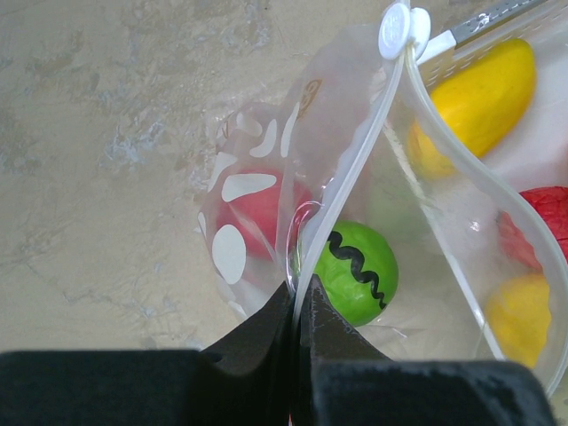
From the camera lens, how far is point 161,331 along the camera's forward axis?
1.296ft

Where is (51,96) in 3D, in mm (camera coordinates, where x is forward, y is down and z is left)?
(406, -117, 231)

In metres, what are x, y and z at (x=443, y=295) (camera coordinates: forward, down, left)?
(0.321, 0.072, -0.140)

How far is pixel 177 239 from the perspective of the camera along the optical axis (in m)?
0.384

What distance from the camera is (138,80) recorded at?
0.382m

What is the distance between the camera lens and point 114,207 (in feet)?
1.304

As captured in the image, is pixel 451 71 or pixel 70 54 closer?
pixel 451 71

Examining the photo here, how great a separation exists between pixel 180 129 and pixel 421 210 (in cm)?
23.6

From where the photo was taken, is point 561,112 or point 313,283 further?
point 561,112

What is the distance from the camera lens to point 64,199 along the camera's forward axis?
411 millimetres

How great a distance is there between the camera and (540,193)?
0.257 metres

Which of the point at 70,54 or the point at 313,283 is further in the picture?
the point at 70,54

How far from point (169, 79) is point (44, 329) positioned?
0.295 metres

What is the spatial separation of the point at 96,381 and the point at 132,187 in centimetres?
38.4

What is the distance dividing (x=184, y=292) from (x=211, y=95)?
0.628ft

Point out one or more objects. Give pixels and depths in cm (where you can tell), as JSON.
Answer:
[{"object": "white slider", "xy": [403, 27]}, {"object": "green ball", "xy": [353, 271], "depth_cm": 24.9}, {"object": "zip-top bag", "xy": [341, 116]}]

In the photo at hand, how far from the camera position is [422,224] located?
322mm

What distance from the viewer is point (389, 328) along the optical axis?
0.335 meters
